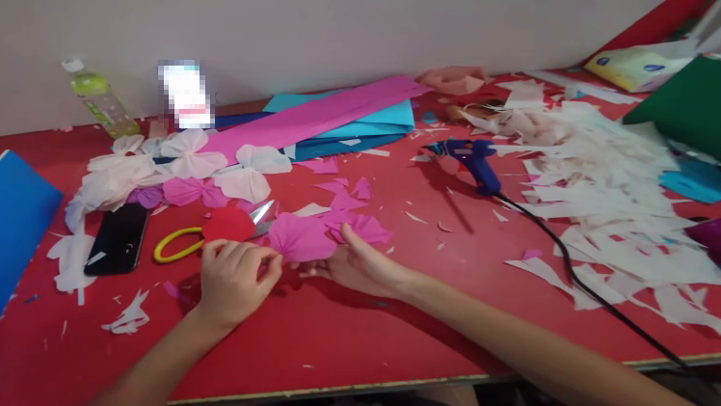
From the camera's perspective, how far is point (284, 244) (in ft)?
1.114

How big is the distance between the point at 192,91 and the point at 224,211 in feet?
1.029

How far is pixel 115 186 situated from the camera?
38.7 cm

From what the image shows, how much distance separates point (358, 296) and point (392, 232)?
0.122m

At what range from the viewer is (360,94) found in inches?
24.41

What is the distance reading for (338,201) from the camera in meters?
0.478

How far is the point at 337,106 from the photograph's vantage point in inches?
23.17

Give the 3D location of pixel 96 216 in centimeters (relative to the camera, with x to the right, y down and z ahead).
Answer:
(-41.8, 3.6, 39.5)

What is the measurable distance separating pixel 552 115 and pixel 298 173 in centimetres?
43.2

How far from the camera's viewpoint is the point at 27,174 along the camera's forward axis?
1.063 feet

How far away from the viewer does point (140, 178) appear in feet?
1.398

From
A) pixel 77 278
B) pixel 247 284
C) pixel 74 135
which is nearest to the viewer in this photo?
pixel 247 284

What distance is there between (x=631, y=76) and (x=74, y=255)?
1.080m

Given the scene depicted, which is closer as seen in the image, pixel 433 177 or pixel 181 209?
pixel 181 209

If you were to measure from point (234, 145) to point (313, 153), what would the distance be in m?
0.147

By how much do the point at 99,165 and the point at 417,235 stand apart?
566 millimetres

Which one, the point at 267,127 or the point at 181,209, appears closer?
the point at 181,209

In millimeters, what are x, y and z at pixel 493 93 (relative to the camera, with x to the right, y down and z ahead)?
(260, -301, 710)

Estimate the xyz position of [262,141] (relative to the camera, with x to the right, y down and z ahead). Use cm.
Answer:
(-17.4, -14.8, 52.5)

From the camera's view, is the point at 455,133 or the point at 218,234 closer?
the point at 218,234

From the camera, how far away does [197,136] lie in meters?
0.488

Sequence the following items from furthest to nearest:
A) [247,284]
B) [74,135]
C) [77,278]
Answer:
1. [74,135]
2. [77,278]
3. [247,284]

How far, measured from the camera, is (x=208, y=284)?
0.294 metres
